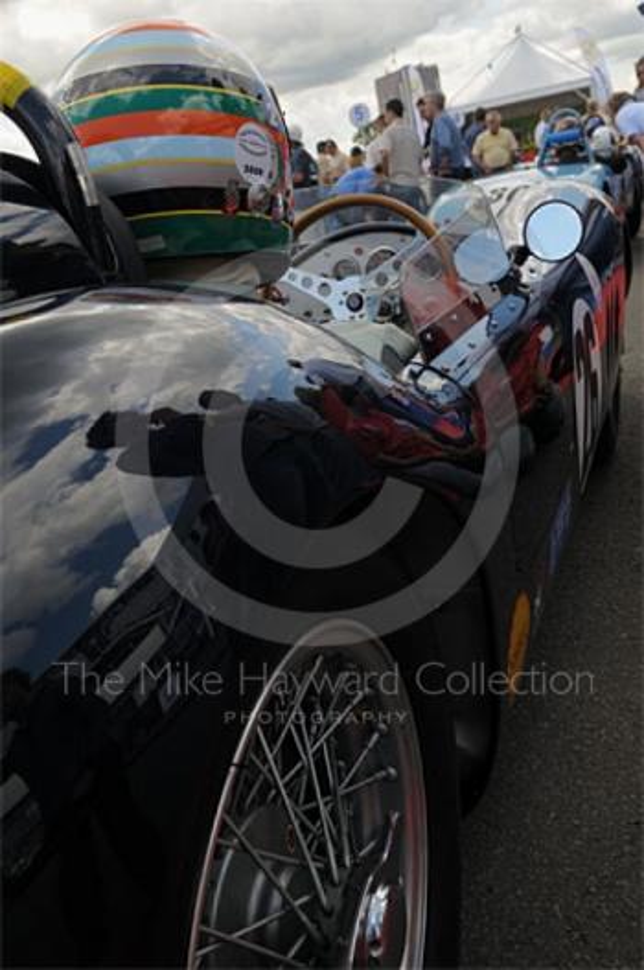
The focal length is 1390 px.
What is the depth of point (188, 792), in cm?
99.3
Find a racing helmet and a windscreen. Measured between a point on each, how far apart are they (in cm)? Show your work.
Racing helmet: at (183, 140), depth ≈ 161.1 cm
Windscreen: at (453, 265), depth ≈ 175.6 cm
Difference across the image ≈ 34.9 cm
Depth difference = 175.6 − 161.1 = 14.5 cm
Total distance = √(difference across the image² + depth difference²) = √(34.9² + 14.5²) = 37.8 cm
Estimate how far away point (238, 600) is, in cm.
104.3
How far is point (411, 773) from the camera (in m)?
1.25
